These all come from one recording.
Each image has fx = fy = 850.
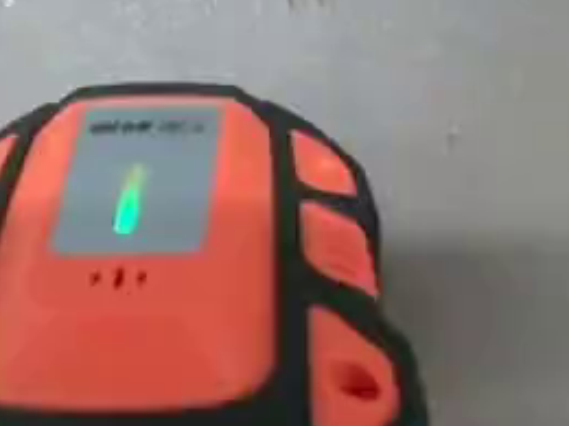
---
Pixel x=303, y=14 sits 17.0 cm from the camera.
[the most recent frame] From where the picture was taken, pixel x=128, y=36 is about 16.9 cm away.
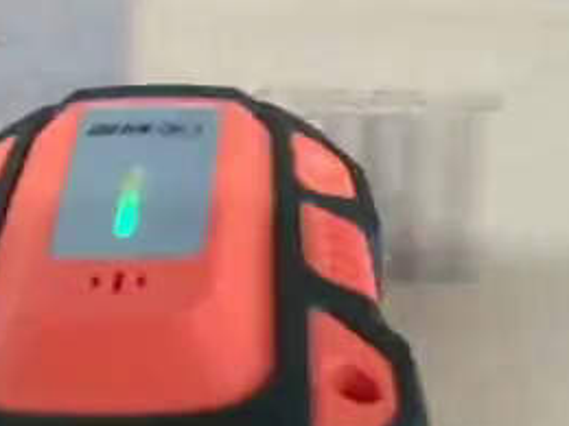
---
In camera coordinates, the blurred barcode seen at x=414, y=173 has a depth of 19.6 cm.
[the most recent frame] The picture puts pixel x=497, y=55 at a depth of 19.5 cm.
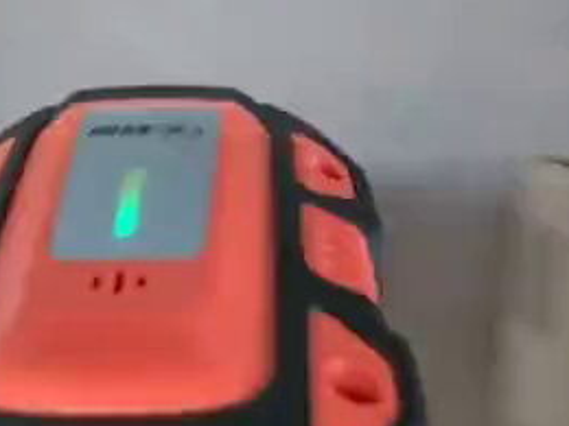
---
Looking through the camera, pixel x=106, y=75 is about 38.5 cm away.
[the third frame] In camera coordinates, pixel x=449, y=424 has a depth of 40.5 cm.
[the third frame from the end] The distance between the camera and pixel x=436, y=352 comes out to 17.6 cm.
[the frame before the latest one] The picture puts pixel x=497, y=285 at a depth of 19.8 cm.
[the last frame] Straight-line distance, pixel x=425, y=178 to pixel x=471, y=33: 6.5 cm.
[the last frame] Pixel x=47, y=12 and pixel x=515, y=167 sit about 22.0 cm from each other.
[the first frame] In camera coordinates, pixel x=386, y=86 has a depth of 17.2 cm.
